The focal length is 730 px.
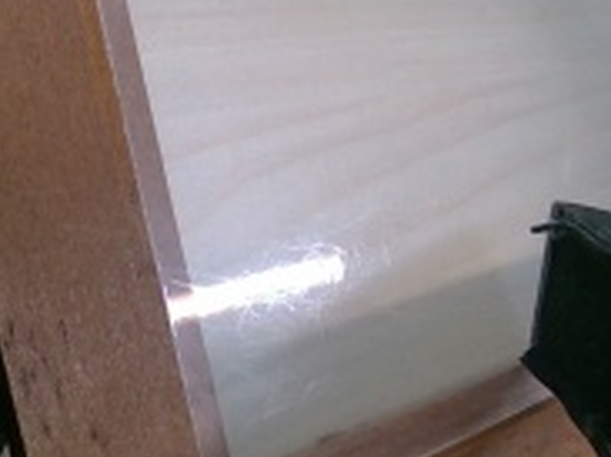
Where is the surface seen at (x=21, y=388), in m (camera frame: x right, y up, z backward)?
(-0.027, -0.015, -0.066)

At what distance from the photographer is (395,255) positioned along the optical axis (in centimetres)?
17.5

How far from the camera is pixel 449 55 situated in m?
0.218

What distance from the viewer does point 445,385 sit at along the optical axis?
168mm

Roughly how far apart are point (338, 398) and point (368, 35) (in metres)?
0.105

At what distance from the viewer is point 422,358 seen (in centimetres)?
16.7

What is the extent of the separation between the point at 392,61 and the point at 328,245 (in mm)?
66

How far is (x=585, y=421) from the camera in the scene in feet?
0.304

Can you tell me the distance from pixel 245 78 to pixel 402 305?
6.5 centimetres

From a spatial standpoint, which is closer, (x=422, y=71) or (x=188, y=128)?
(x=188, y=128)

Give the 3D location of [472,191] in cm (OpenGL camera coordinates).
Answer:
(4.3, 1.0, -19.8)

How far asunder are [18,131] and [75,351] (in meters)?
0.022

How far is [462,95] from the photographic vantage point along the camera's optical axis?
21.3 cm

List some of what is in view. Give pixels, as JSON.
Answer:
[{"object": "clear pane", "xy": [452, 115]}]

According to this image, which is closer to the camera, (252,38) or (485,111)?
(252,38)

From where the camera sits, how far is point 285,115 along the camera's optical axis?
0.174 metres

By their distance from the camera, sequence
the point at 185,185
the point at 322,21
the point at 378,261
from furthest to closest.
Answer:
1. the point at 322,21
2. the point at 378,261
3. the point at 185,185

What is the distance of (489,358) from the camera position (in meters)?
0.178
